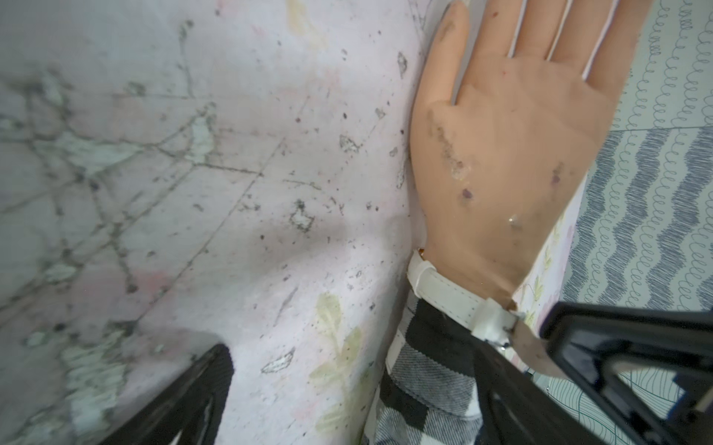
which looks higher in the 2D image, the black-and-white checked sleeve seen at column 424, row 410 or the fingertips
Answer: the fingertips
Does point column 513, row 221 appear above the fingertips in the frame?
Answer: yes
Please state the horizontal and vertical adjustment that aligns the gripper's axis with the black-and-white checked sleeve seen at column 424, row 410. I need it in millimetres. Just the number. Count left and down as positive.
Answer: -39, 61
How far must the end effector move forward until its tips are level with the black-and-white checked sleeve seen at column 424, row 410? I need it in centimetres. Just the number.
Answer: 1.4
